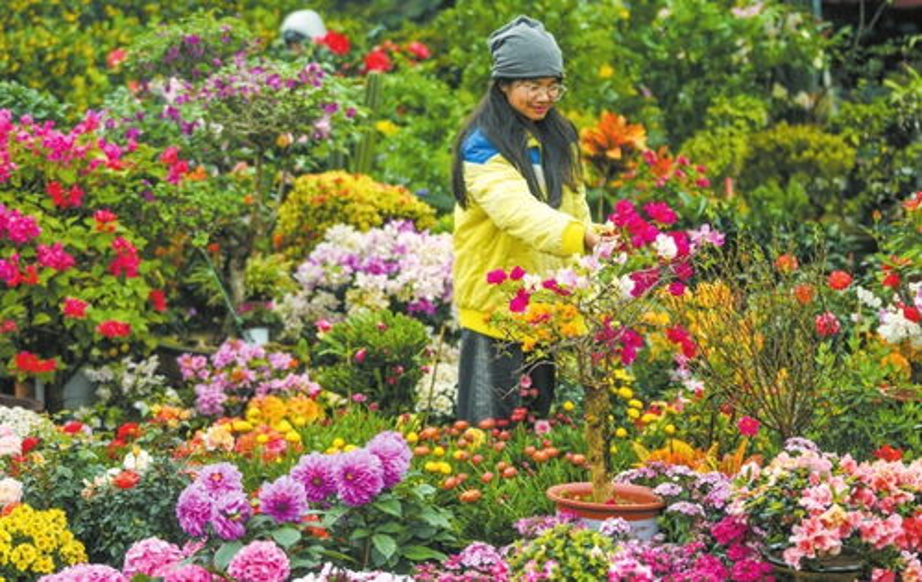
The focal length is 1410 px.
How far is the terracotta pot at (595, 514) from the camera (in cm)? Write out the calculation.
Edges: (547, 489), (657, 517)
Actual span: about 32.4 cm
Span in the image = sqrt((657 - 547)^2 + (517 - 489)^2) = 114 px
Distance from the camera = focal length * actual span / span in the image = 1410 * 32.4 / 114 = 400.7 cm
